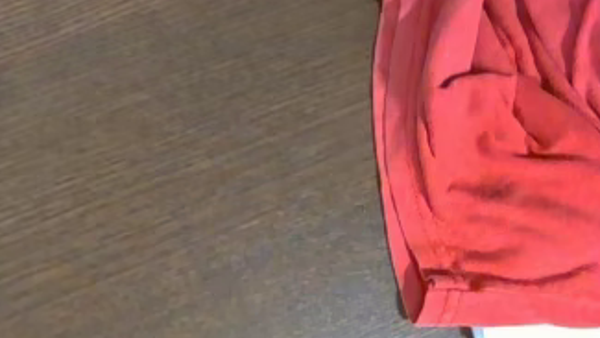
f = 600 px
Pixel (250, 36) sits 28.0 cm from the camera.
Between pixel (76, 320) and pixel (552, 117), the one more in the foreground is pixel (76, 320).
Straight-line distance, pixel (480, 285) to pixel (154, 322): 14.1 cm.
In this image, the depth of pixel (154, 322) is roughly 24.4 cm.
